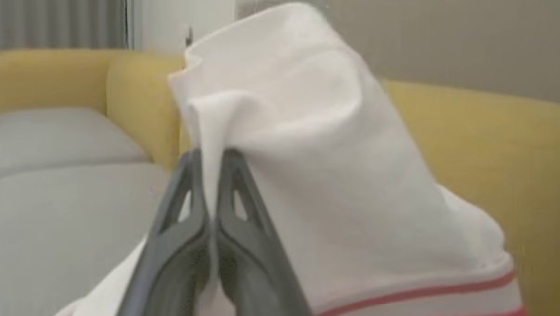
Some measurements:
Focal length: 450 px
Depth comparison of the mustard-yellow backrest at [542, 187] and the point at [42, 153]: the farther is the point at [42, 153].
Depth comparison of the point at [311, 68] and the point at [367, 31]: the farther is the point at [367, 31].
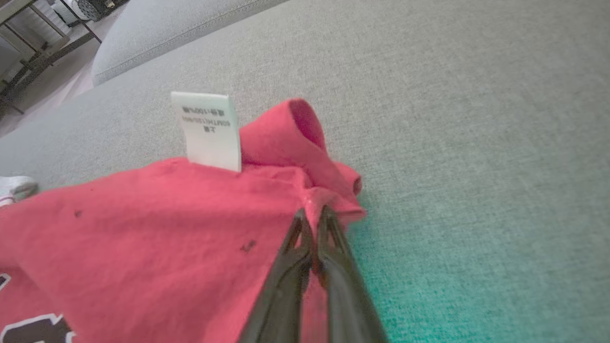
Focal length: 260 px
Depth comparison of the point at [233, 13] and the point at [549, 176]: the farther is the point at [233, 13].
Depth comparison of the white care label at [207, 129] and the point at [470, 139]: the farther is the point at [470, 139].
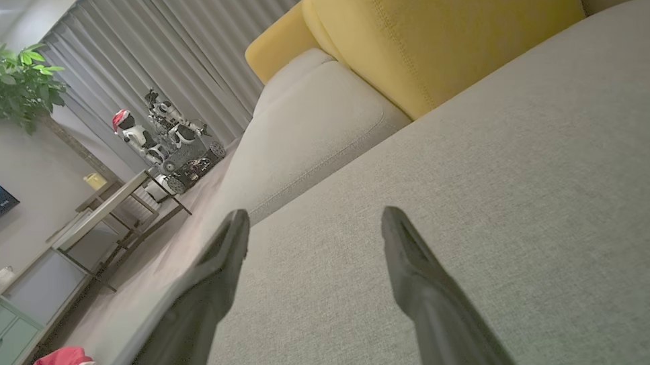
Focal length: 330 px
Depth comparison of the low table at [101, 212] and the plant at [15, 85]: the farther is the plant.
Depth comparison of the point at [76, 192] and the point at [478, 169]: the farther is the point at [76, 192].
